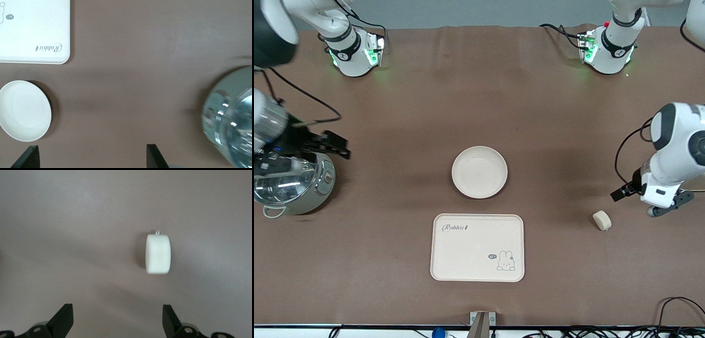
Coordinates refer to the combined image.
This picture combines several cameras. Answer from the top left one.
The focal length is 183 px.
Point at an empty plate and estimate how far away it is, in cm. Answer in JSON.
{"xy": [23, 110], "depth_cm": 59.1}
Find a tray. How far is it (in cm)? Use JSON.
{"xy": [25, 24], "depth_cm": 53.9}
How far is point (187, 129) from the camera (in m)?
0.490
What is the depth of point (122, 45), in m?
0.494
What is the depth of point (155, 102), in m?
0.498
